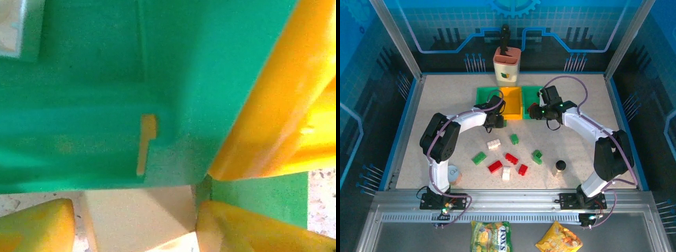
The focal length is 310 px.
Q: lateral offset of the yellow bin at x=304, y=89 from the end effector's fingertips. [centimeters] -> 2.5 centimeters to the right
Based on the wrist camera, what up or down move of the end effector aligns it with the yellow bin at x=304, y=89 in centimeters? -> 5.4 centimeters up
